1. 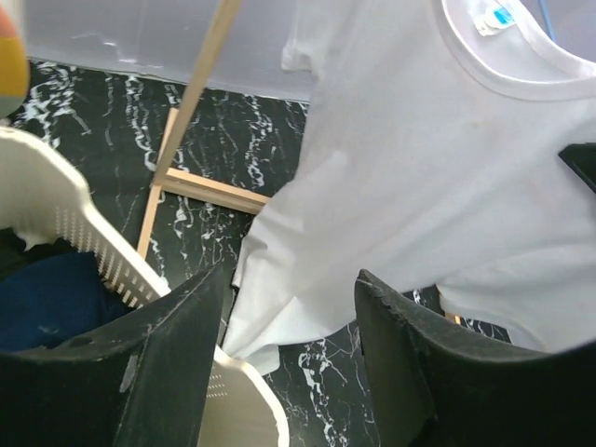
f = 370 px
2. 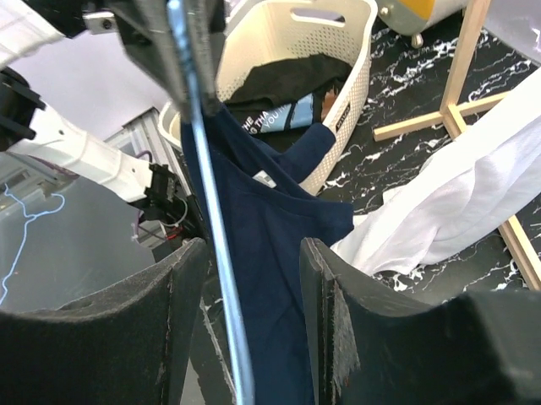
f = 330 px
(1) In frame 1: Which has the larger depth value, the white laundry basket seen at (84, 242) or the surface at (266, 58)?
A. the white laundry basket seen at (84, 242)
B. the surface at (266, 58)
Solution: B
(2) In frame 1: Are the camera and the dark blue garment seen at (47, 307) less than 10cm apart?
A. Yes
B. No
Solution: B
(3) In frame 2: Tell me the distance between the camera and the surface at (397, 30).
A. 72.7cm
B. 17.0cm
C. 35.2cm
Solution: A
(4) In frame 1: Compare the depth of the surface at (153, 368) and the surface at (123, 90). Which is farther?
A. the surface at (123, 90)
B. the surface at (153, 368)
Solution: A
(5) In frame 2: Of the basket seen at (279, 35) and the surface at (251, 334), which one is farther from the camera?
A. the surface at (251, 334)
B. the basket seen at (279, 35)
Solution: B
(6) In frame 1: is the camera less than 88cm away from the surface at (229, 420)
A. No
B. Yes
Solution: B
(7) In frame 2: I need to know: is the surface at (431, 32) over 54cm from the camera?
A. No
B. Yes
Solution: B
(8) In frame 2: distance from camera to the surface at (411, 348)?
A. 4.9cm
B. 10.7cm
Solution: A
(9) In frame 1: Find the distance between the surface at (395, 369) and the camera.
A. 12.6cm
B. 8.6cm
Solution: B
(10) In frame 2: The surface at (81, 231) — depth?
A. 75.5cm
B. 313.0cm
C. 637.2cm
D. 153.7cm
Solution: A
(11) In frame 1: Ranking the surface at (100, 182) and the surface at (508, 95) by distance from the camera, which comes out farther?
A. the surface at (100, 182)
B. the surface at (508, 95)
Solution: A
